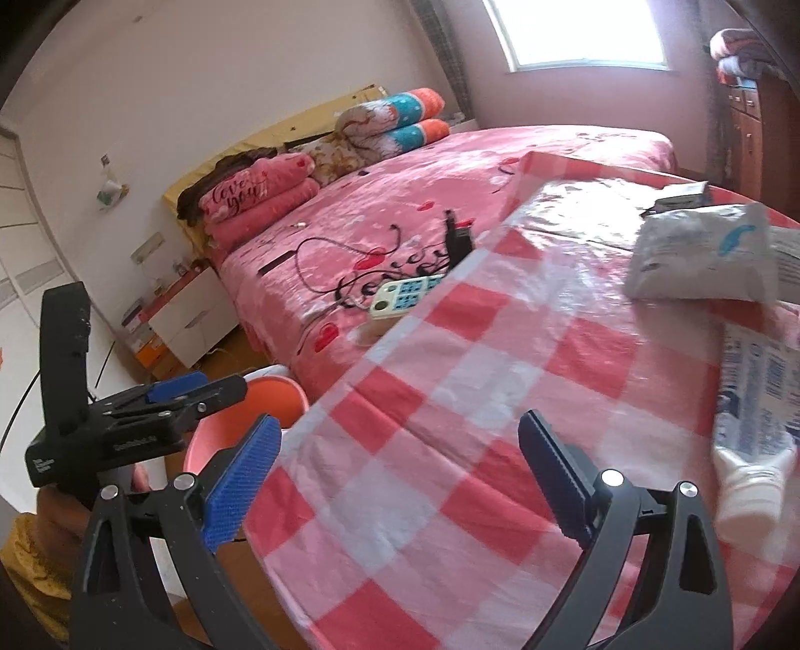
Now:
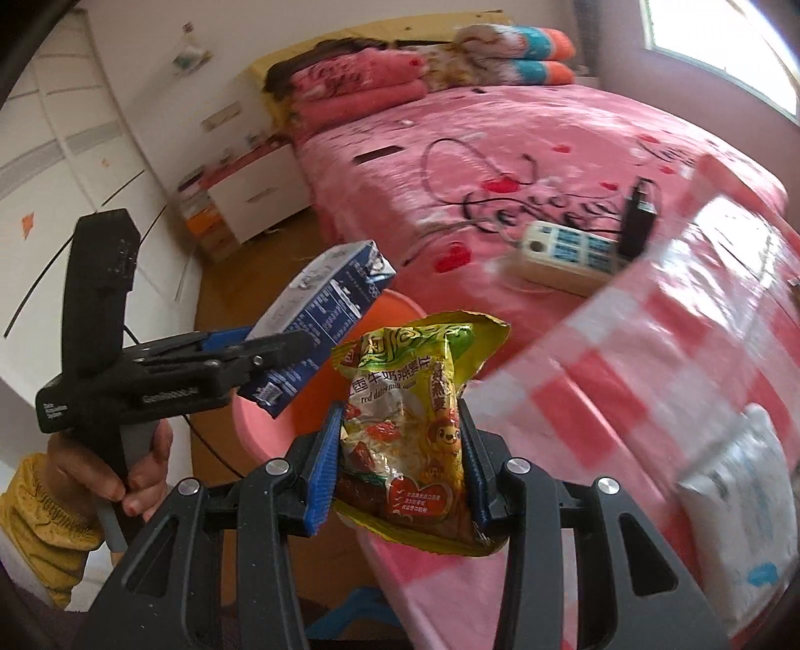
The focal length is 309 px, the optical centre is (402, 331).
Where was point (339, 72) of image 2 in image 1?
[237, 190]
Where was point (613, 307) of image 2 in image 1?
[400, 331]
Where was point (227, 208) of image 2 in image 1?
[169, 337]
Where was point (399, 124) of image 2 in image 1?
[295, 227]
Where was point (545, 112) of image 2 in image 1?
[417, 175]
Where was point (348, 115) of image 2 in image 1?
[253, 228]
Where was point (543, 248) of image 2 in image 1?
[386, 305]
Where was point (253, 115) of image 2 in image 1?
[174, 243]
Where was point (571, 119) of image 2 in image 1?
[439, 173]
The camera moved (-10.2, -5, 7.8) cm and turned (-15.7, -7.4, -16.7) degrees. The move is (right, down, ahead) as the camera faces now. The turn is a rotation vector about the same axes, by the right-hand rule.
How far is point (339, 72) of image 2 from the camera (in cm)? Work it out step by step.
In image 1: (237, 190)
Lens distortion: too large to triangulate
Depth ≈ 97.4 cm
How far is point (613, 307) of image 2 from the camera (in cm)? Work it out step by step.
In image 1: (400, 331)
Lens distortion: too large to triangulate
Depth ≈ 17.4 cm
